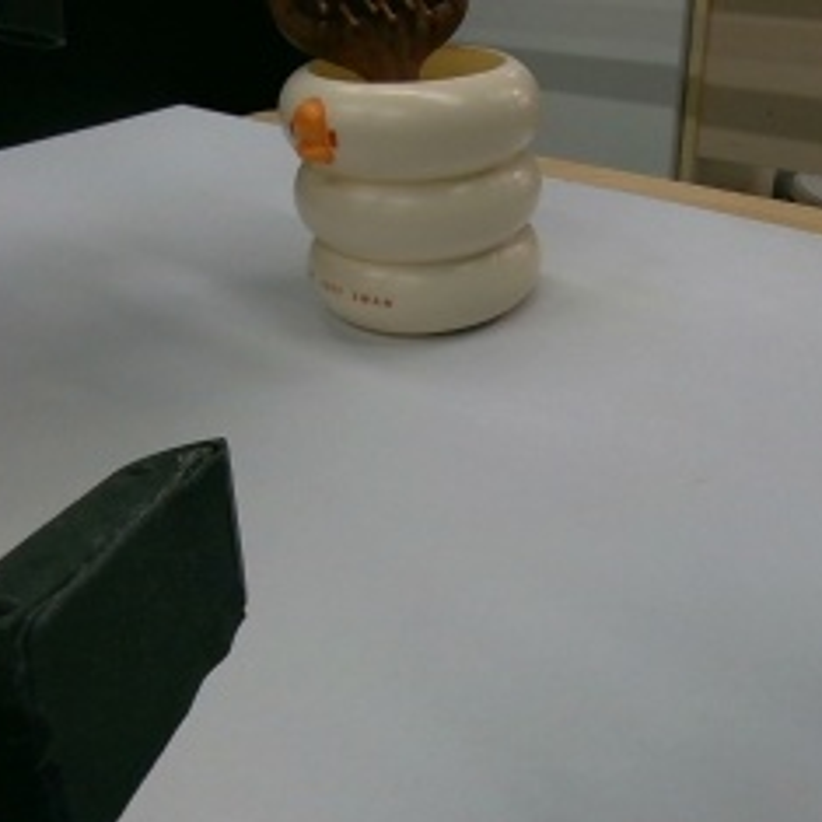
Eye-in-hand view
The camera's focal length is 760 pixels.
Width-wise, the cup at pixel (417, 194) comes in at 10 centimeters.
